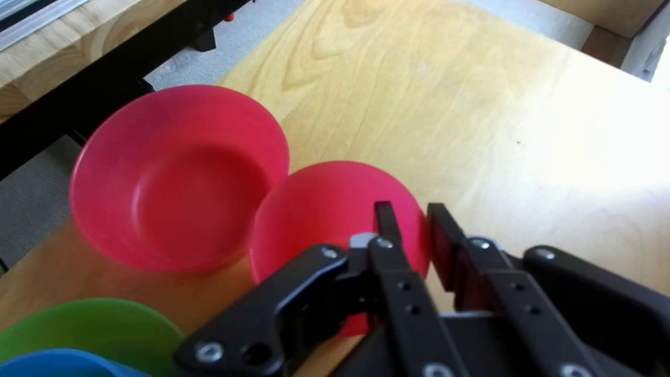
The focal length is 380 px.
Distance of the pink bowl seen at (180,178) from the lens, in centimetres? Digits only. 26.1
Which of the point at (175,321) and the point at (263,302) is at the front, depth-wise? point at (263,302)
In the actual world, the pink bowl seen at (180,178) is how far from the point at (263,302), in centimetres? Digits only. 18.9
